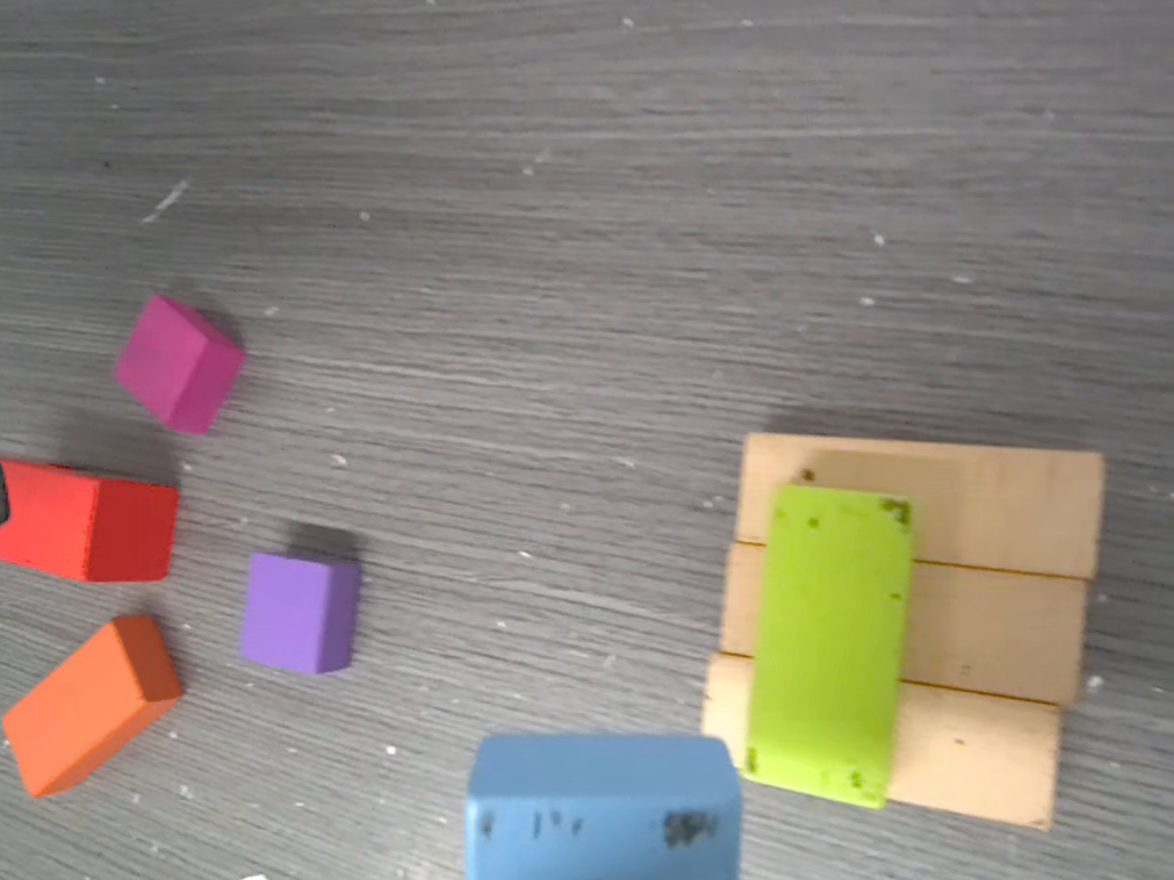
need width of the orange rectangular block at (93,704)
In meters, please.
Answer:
0.033 meters
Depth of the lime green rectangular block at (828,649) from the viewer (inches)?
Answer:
6.4 inches
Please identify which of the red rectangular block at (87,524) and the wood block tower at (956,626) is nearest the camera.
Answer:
the wood block tower
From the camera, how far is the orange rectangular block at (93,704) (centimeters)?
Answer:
24.7 centimeters
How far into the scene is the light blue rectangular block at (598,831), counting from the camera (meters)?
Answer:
0.079 meters
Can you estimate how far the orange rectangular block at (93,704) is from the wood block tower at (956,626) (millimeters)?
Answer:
254 millimeters
